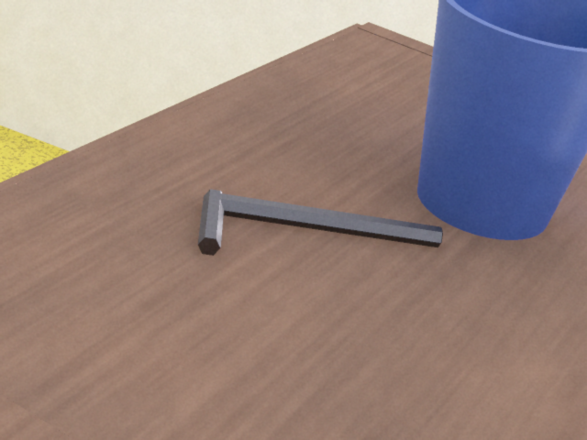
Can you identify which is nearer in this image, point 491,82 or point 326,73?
point 491,82

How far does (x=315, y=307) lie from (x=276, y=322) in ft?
0.052

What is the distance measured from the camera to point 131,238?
1.114 ft

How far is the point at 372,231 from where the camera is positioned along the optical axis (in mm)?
364

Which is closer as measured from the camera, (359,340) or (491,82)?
(359,340)

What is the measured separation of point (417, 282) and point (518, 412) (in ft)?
0.206

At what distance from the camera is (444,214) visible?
385 mm

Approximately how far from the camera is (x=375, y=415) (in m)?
0.288

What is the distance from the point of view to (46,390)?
0.894 ft

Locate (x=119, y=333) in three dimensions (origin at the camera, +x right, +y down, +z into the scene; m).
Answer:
(-0.048, 0.031, 0.298)

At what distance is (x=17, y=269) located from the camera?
315mm

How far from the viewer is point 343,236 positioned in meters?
0.364

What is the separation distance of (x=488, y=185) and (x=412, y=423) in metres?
0.110

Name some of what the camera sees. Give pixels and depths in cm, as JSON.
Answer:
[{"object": "hex key", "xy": [304, 219], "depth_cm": 36.1}]

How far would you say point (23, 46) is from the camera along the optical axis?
3.304 meters

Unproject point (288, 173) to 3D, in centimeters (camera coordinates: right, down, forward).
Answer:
(-0.2, -1.7, 39.6)

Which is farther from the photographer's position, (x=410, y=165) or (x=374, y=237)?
(x=410, y=165)
